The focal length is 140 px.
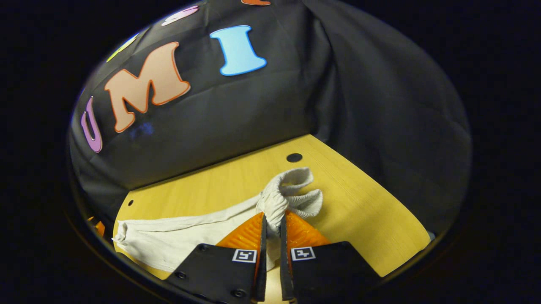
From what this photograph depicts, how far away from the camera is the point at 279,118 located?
1.722 feet

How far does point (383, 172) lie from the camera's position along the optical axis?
1.514ft

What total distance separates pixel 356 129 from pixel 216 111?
62.8 cm

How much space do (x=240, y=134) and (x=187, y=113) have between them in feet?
0.728

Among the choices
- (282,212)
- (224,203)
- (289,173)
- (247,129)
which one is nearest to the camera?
(282,212)

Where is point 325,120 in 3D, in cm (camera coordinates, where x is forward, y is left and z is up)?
(63.4, -28.1, 20.4)

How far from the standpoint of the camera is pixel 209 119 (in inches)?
16.53

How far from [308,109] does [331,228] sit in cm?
53.0

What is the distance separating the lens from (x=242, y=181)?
0.458m

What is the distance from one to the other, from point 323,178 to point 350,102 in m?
0.454

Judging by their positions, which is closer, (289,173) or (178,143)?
(289,173)

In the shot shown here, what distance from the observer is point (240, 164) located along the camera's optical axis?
553mm

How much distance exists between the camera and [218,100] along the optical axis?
386mm

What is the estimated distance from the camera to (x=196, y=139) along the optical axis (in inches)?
17.59

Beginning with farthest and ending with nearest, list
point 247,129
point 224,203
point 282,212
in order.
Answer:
point 247,129 > point 224,203 > point 282,212

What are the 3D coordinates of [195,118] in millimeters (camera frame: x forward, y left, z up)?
(397, 261, 143)

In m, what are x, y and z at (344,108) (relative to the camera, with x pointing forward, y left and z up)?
(0.565, -0.367, 0.265)

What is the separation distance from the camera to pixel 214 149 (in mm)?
500

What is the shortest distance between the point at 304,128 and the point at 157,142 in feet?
2.101

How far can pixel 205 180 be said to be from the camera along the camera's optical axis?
19.67 inches

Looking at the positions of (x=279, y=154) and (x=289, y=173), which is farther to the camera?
(x=279, y=154)

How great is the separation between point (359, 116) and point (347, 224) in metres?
0.548
